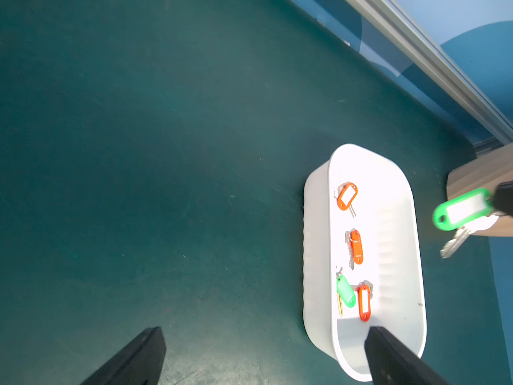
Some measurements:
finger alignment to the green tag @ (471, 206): Right 0.156 metres and up 0.012 metres
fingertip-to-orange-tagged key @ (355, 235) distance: 0.259 metres
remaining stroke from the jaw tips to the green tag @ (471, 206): 0.082 metres
